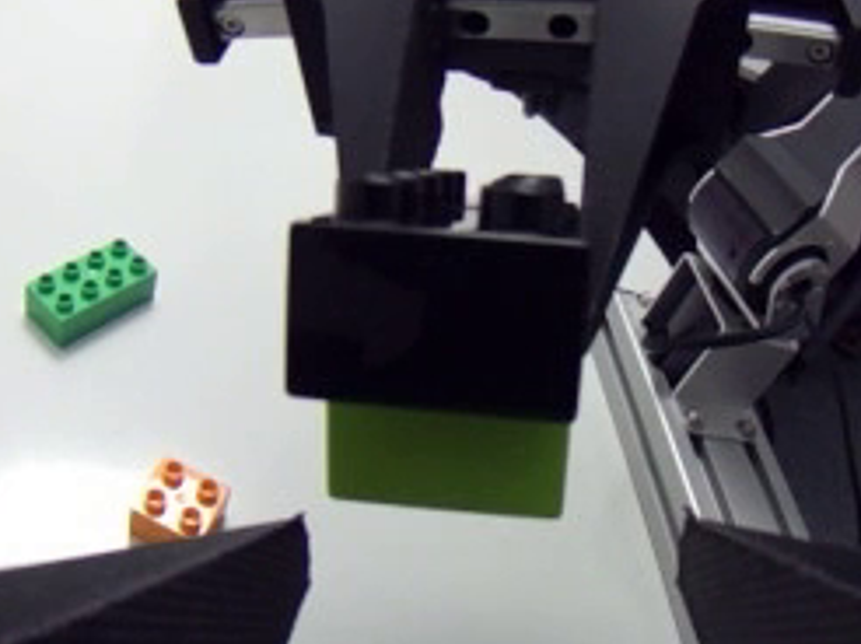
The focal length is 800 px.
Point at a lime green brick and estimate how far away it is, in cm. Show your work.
Location: (442, 460)
Edges: (327, 449), (564, 471)
Size in the image = sqrt((564 - 327)^2 + (471 - 449)^2) = 238 px
Actual size ≈ 2.9 cm
Distance from the camera = focal length * actual size / size in the image = 800 * 2.9 / 238 = 9.7 cm
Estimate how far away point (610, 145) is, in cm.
12.7
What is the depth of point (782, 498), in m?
0.410
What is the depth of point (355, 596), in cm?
31.6
